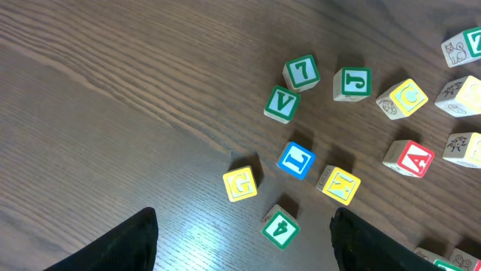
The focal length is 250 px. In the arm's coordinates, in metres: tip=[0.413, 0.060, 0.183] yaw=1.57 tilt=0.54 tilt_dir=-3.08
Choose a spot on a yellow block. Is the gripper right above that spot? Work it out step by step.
Yellow block: pixel (239, 181)
Where the gripper would land: (246, 181)
Error right in the picture ≈ -0.008 m
Error up in the picture ≈ -0.001 m
Picture right, in the arm's axes = (cos(yaw), sin(yaw)) = (cos(1.57), sin(1.57)) = (0.001, 1.000)
Picture up, in the arm's axes = (-sin(yaw), cos(yaw)) = (-1.000, 0.001)
Move = error right × picture right + error up × picture up = -0.008 × (0.001, 1.000) + (-0.001) × (-1.000, 0.001) = (0.001, -0.008) m
New position = tip + move = (0.413, 0.060) + (0.001, -0.008) = (0.414, 0.052) m
Length of the move = √(0.001² + (-0.008)²) = 0.008 m
Lined up (within 0.02 m)? 0.008 < 0.02, so yes
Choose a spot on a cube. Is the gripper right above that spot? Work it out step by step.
Cube: pixel (301, 74)
Where the gripper would land: (246, 181)
Error right in the picture ≈ 0.057 m
Error up in the picture ≈ 0.112 m
Picture right, in the arm's axes = (cos(yaw), sin(yaw)) = (cos(1.57), sin(1.57)) = (0.001, 1.000)
Picture up, in the arm's axes = (-sin(yaw), cos(yaw)) = (-1.000, 0.001)
Move = error right × picture right + error up × picture up = 0.057 × (0.001, 1.000) + 0.112 × (-1.000, 0.001) = (-0.112, 0.057) m
New position = tip + move = (0.413, 0.060) + (-0.112, 0.057) = (0.301, 0.117) m
Length of the move = √((-0.112)² + 0.057²) = 0.126 m
Lined up (within 0.02 m)? 0.126 ≥ 0.02, so no
